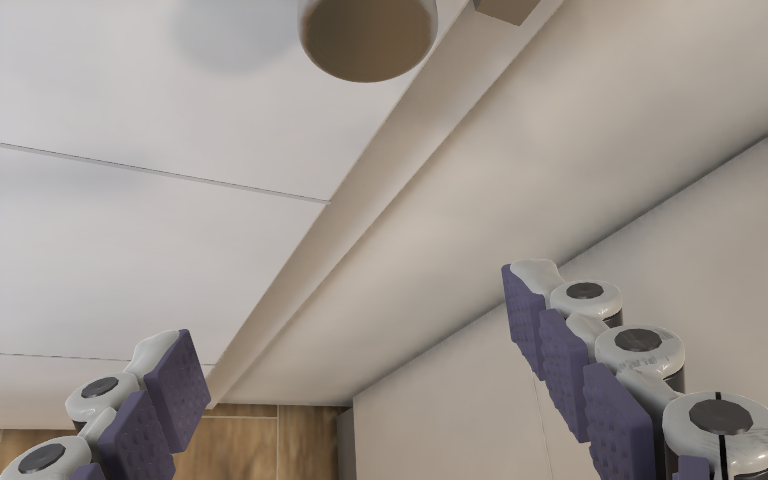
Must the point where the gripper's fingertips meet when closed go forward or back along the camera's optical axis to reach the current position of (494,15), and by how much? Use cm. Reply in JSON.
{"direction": "forward", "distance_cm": 12.7}

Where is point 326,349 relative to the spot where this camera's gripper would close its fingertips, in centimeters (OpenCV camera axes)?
(-7.8, 13.4, 72.4)

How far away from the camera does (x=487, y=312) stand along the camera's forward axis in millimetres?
780

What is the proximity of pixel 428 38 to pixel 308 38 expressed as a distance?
0.134 ft

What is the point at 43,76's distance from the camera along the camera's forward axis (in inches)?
11.27

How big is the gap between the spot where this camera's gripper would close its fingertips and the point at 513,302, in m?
0.043

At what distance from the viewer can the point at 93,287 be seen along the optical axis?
19.73 inches

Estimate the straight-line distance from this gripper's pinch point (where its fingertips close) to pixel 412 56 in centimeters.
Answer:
11.3

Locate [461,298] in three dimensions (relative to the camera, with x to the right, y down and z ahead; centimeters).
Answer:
(9.6, 7.3, 72.9)

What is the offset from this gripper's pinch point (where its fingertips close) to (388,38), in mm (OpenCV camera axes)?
(9, -98, 52)

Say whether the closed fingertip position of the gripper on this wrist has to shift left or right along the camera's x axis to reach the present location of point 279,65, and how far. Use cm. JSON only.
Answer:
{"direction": "left", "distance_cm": 4.4}

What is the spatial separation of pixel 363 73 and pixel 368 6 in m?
0.030

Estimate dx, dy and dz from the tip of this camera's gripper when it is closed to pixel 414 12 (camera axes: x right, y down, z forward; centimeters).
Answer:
(1.8, -10.3, 4.3)

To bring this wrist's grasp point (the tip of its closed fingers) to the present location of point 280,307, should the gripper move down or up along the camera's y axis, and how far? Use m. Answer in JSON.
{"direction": "down", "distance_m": 0.049}

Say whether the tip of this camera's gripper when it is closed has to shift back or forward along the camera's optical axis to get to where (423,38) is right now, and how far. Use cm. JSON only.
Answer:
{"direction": "forward", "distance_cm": 5.3}

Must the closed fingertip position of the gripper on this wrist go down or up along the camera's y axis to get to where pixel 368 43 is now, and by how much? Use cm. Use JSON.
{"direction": "up", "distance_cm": 9.6}

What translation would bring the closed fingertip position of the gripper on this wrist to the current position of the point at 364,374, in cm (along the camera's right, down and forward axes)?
(-2.6, 20.3, 86.2)

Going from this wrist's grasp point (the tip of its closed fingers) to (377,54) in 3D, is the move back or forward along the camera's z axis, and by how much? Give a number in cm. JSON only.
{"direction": "forward", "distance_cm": 5.8}

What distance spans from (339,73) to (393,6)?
34 mm

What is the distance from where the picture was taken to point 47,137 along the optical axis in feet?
1.070
